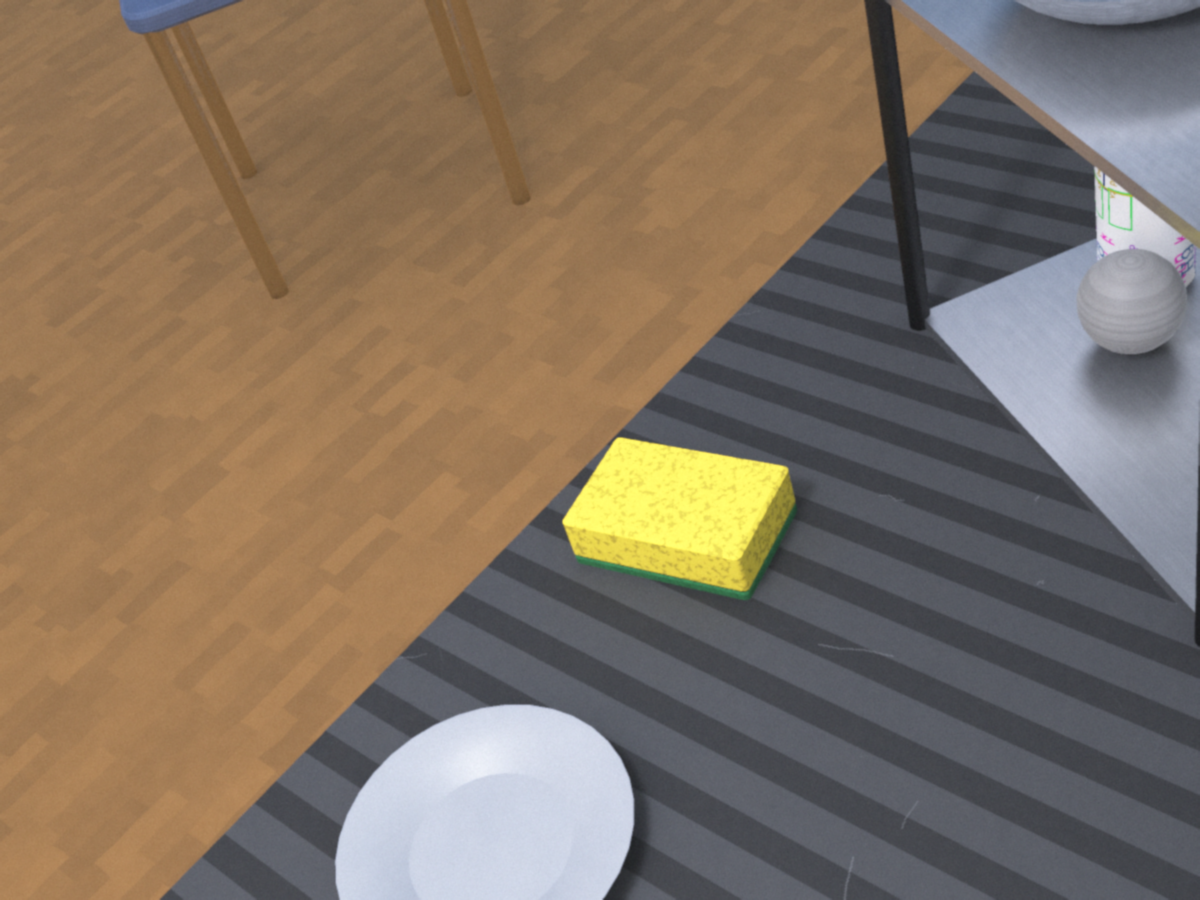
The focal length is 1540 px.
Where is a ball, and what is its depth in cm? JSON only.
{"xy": [1131, 301], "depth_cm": 80.6}
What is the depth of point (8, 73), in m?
3.08
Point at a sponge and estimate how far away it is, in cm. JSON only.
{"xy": [682, 517], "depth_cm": 80.0}
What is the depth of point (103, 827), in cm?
158.5
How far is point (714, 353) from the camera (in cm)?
94.4
